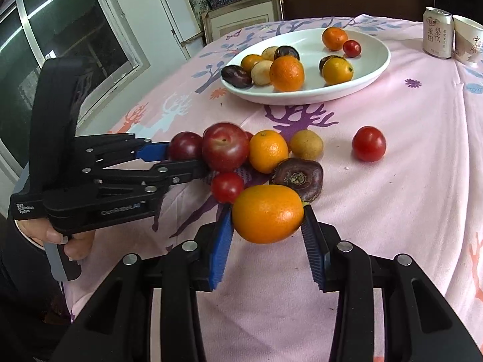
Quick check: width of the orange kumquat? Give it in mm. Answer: approximately 39 mm
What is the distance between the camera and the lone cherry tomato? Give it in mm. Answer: approximately 152 mm
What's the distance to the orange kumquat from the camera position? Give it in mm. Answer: approximately 101 mm
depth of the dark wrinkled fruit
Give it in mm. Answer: approximately 153 mm
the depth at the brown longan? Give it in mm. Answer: approximately 171 mm
